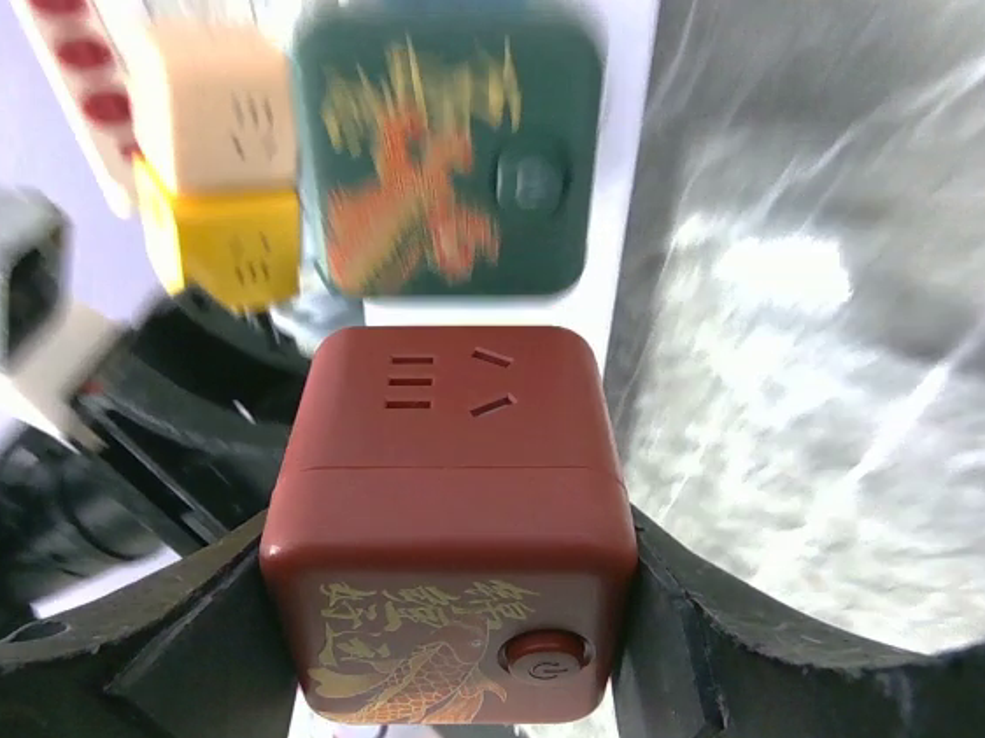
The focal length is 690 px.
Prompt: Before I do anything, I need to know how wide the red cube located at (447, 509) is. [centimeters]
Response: 5.4

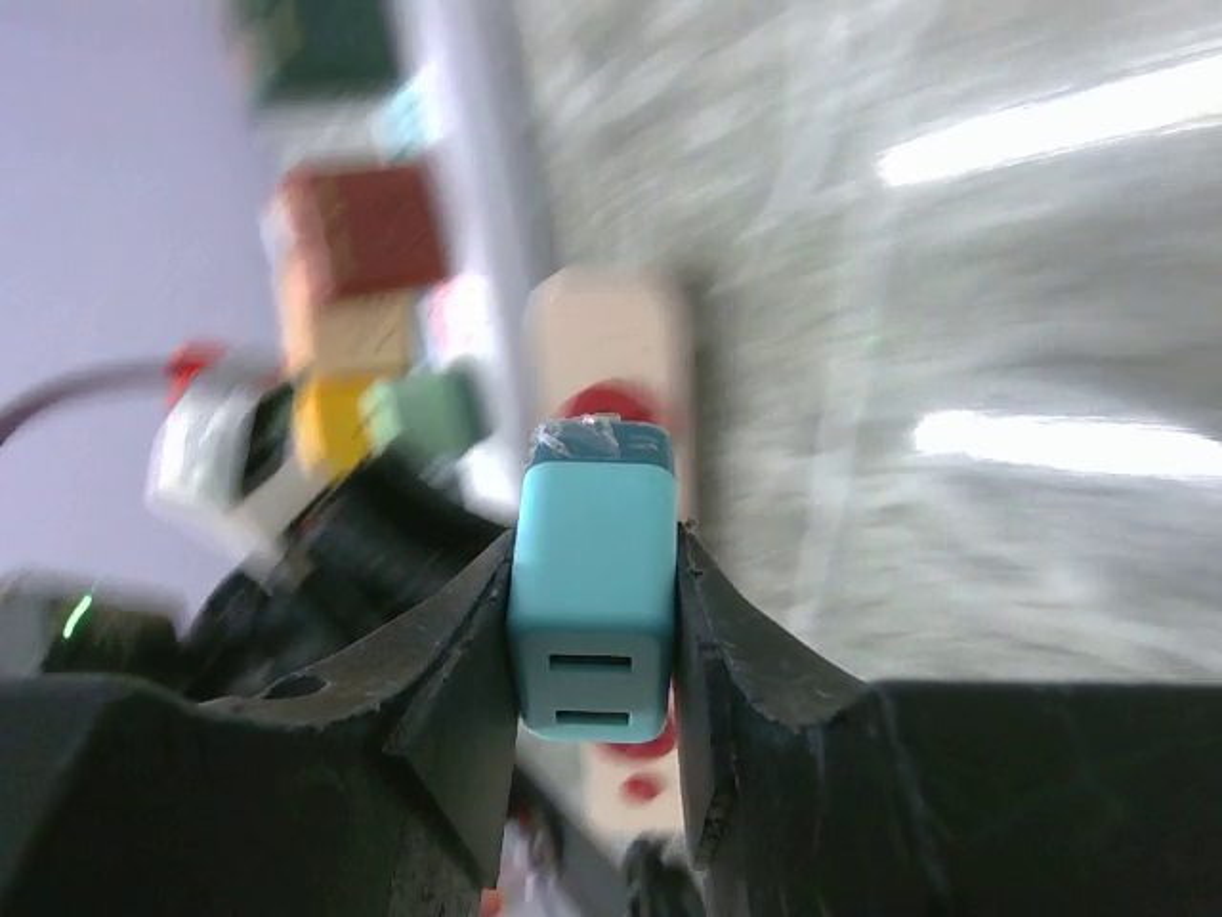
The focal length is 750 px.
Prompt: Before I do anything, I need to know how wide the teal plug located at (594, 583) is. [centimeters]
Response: 2.7

